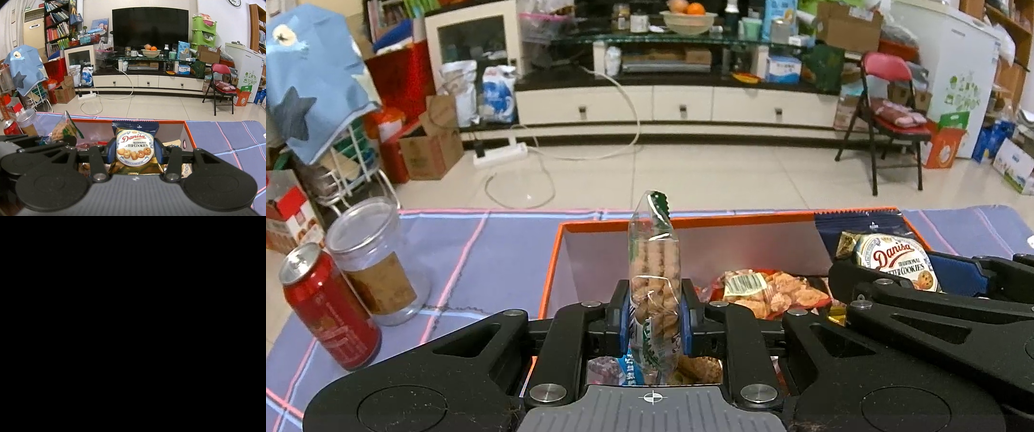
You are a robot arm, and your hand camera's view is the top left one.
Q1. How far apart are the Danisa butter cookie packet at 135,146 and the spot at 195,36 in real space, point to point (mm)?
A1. Around 1908 mm

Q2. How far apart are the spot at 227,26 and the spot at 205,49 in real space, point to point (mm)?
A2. Around 967 mm

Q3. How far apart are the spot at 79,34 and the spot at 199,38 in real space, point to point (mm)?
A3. Around 1739 mm

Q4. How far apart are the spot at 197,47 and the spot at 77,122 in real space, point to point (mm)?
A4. Around 1738 mm

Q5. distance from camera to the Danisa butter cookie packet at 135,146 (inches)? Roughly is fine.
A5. Around 5 in

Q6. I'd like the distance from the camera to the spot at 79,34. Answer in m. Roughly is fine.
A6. Around 1.45 m

